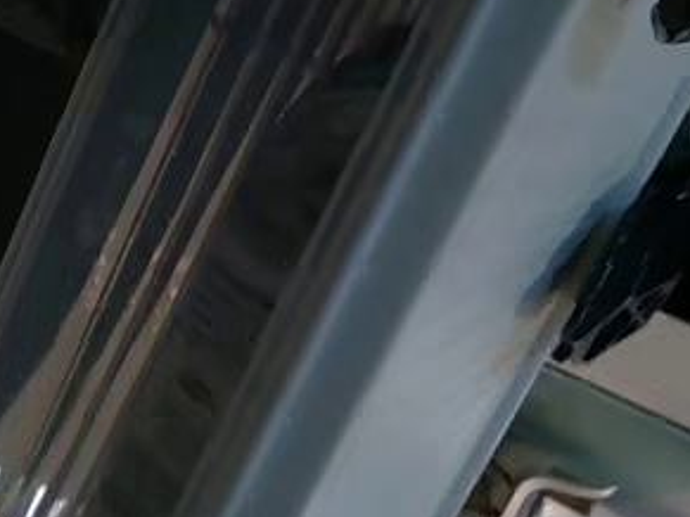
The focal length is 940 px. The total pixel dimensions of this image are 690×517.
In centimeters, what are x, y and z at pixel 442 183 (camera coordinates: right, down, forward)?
(0.9, -0.7, 9.2)

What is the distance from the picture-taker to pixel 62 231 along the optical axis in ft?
0.416

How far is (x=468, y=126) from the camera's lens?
3.57 inches

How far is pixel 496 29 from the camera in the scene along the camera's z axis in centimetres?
8.6

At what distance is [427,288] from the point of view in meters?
0.100

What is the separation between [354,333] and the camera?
9.7cm

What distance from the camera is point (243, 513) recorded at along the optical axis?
10.5 cm

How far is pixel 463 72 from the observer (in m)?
0.088

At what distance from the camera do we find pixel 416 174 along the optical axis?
91 millimetres

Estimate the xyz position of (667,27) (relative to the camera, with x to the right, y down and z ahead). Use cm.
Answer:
(3.5, -2.6, 10.4)

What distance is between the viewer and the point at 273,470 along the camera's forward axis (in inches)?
4.06
